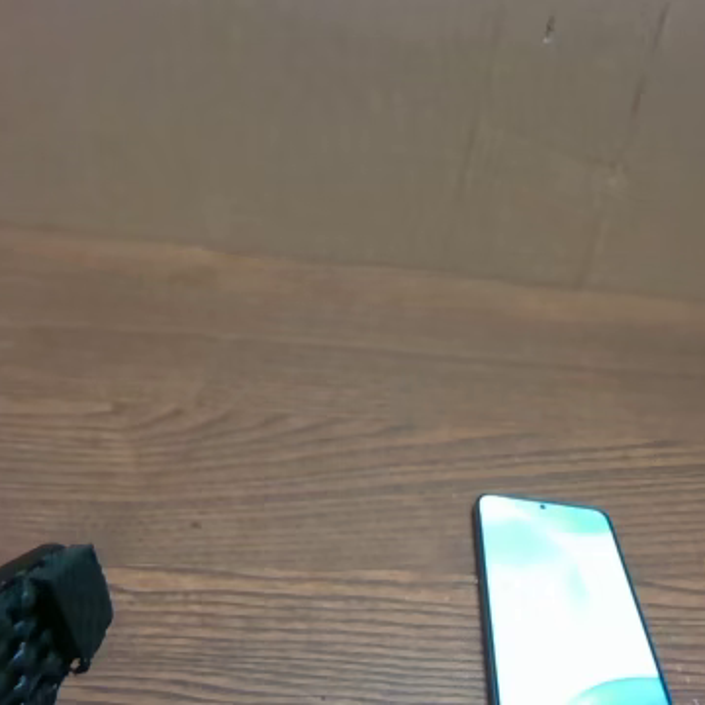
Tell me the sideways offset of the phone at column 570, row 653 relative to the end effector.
right by 8 cm

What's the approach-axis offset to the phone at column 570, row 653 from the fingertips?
12 cm

